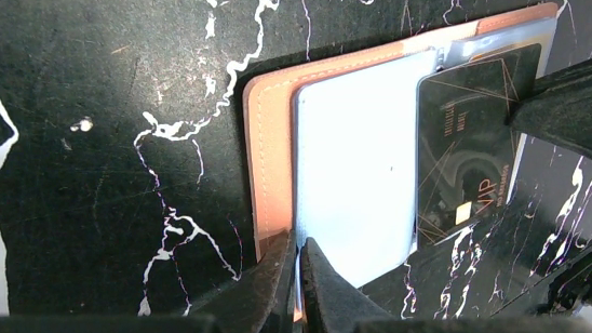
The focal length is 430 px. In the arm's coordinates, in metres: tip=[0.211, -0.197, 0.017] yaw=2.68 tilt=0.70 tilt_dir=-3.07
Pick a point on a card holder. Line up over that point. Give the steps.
Card holder: pixel (271, 144)
Going straight down, the gripper lands at: (287, 236)
Offset right in the image: about -0.008 m
Offset up in the image: about 0.040 m
Image right, in the arm's axes = (cos(yaw), sin(yaw)) = (cos(2.68), sin(2.68)) = (-0.895, 0.445)
Image up, in the arm's axes = (-sin(yaw), cos(yaw)) = (-0.445, -0.895)
Move = offset right * image right + offset up * image up = -0.008 * (-0.895, 0.445) + 0.040 * (-0.445, -0.895) = (-0.011, -0.039) m
Target = tip + move = (0.211, -0.197) + (-0.011, -0.039) = (0.200, -0.236) m
Length of the move = sqrt((-0.011)^2 + (-0.039)^2) = 0.041 m
Lined up already (within 0.02 m)? 0.041 >= 0.02, so no
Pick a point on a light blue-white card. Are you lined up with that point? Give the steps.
Light blue-white card: pixel (352, 176)
Going straight down, the gripper lands at: (287, 236)
Offset right in the image: about 0.023 m
Offset up in the image: about 0.021 m
Image right, in the arm's axes = (cos(yaw), sin(yaw)) = (cos(2.68), sin(2.68)) = (-0.895, 0.445)
Image up, in the arm's axes = (-sin(yaw), cos(yaw)) = (-0.445, -0.895)
Move = offset right * image right + offset up * image up = 0.023 * (-0.895, 0.445) + 0.021 * (-0.445, -0.895) = (-0.030, -0.009) m
Target = tip + move = (0.211, -0.197) + (-0.030, -0.009) = (0.181, -0.206) m
Length of the move = sqrt((-0.030)^2 + (-0.009)^2) = 0.031 m
Lined up (within 0.02 m)? 0.031 >= 0.02, so no
